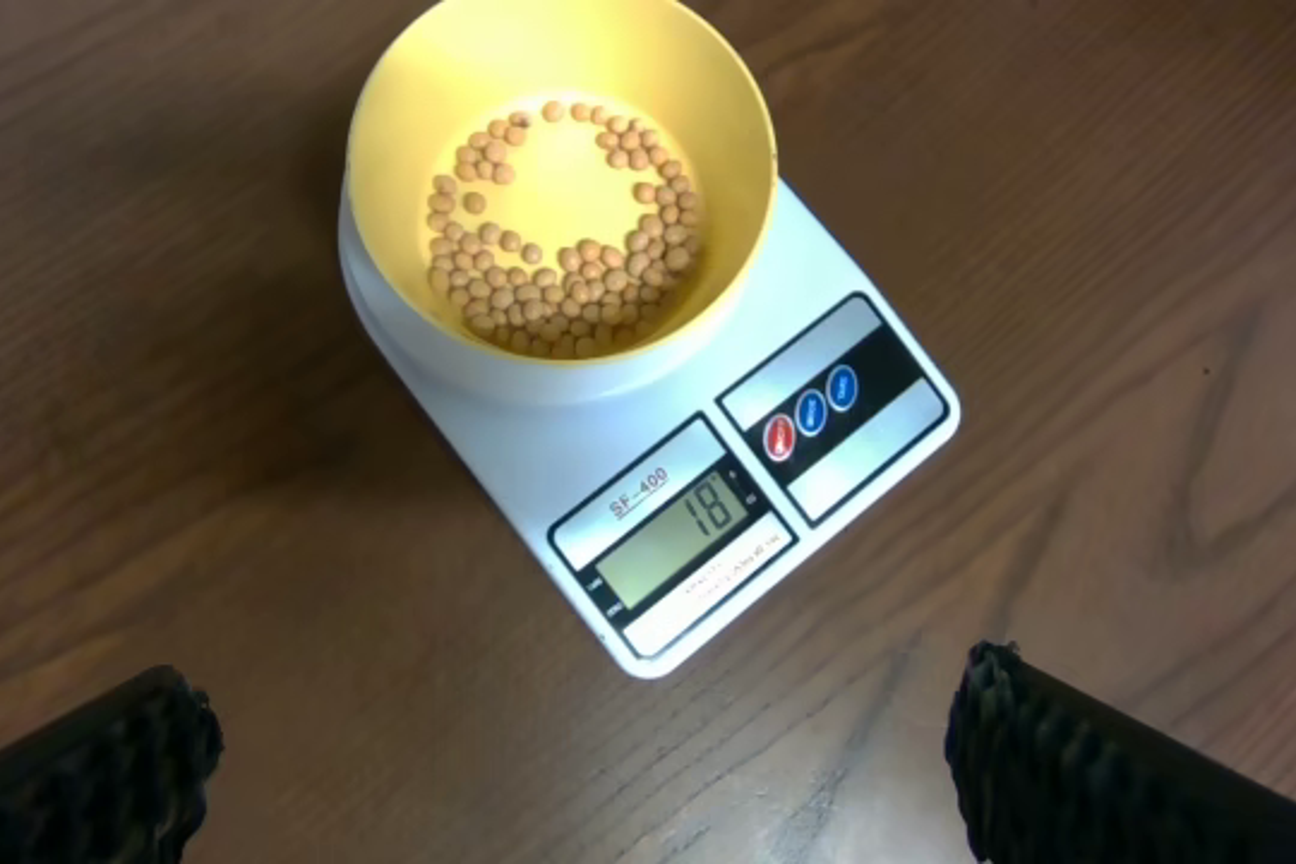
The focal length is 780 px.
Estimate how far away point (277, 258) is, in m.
0.297
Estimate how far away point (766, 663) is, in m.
0.272
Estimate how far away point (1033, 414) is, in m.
0.293
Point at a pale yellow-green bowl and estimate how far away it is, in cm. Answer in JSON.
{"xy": [488, 58], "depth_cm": 24.3}
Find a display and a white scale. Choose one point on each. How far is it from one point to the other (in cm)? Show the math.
Display: at (697, 519), depth ≈ 26.3 cm
White scale: at (776, 433), depth ≈ 26.9 cm
Difference across the image ≈ 4.1 cm
Depth difference = 26.9 − 26.3 = 0.6 cm
Straight-line distance = √(difference across the image² + depth difference²) = √(4.1² + 0.6²) = 4.1 cm
